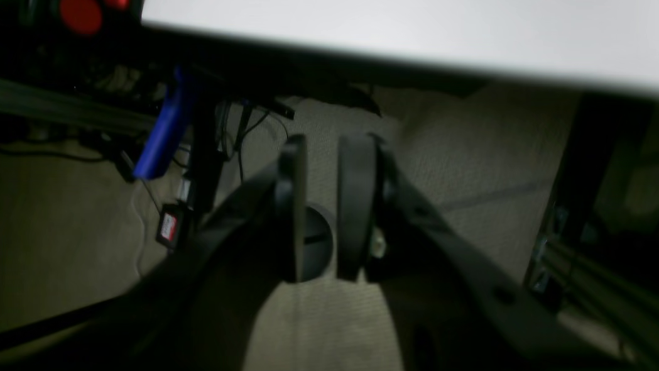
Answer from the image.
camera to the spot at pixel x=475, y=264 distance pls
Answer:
around 67 mm
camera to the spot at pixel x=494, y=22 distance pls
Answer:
around 137 mm
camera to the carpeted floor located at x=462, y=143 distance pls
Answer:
around 653 mm
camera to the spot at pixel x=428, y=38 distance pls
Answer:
around 147 mm
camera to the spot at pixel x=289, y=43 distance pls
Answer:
around 179 mm
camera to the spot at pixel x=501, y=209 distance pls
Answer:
around 622 mm
